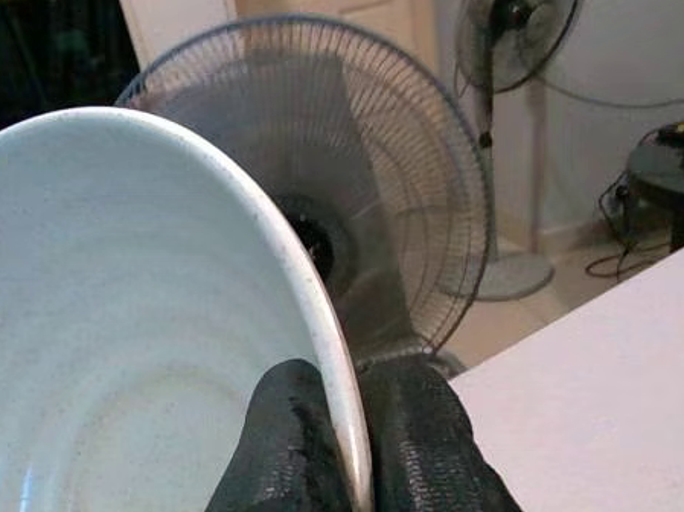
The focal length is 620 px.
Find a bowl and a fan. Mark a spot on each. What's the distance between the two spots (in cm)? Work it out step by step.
Bowl: pixel (44, 352), depth: about 15.5 cm
Fan: pixel (338, 124), depth: about 59.0 cm
Difference across the image: about 23.0 cm
Depth difference = 59.0 - 15.5 = 43.5 cm
Total distance = sqrt(difference across the image^2 + depth difference^2) = sqrt(23.0^2 + 43.5^2) = 49.2 cm
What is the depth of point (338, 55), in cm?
57.7
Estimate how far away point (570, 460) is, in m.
0.286
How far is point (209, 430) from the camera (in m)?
0.137
